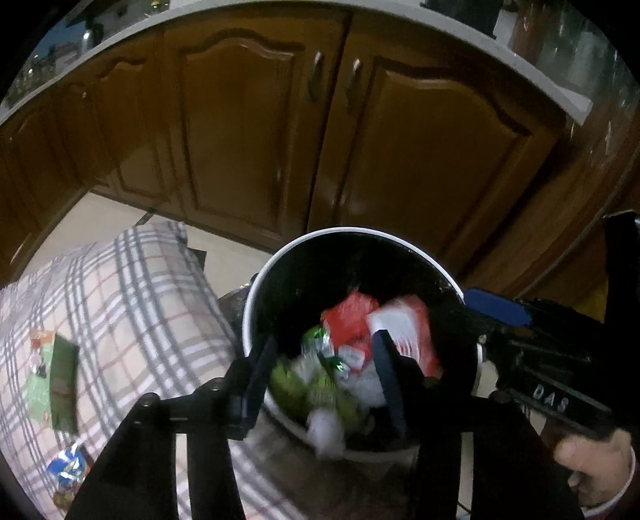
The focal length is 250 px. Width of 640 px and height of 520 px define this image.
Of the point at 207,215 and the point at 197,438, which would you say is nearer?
the point at 197,438

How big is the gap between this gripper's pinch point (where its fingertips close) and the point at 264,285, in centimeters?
8.7

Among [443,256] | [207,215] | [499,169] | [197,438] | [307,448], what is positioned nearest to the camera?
[197,438]

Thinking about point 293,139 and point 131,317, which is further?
point 293,139

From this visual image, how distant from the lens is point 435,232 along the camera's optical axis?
55.1 centimetres

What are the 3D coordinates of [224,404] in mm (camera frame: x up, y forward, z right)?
(-43, 70, -34)

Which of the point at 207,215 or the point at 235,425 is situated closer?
the point at 235,425

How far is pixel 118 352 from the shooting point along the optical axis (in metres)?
0.139

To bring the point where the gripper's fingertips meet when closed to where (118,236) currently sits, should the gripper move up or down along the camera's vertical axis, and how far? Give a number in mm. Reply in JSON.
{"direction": "up", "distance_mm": 79}

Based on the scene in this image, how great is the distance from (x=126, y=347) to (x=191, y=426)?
14.2cm

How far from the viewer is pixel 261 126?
487mm

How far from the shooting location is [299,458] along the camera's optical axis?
0.455ft

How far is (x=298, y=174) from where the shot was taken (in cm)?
55.7

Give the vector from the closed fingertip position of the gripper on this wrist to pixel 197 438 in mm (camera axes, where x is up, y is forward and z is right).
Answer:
(-12, -77, -37)

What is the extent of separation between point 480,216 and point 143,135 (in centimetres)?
103.2

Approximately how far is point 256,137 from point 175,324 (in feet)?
1.639

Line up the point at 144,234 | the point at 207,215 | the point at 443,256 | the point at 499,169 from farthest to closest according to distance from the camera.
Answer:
1. the point at 207,215
2. the point at 443,256
3. the point at 499,169
4. the point at 144,234

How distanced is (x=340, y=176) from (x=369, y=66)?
25.0cm

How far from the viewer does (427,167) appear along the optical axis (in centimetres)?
44.5

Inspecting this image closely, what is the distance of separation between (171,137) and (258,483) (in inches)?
32.51

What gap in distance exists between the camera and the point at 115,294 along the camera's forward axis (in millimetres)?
163

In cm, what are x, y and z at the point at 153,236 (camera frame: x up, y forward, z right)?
(4.4, 23.9, -19.9)

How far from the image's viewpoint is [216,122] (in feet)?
1.664

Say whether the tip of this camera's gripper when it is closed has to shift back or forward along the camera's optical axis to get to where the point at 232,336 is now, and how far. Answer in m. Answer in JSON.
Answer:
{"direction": "forward", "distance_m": 0.078}

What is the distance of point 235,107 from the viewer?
0.465 metres

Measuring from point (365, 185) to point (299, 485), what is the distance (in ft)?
1.720

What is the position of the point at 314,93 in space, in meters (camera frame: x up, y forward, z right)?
(0.348, 0.396, -0.023)
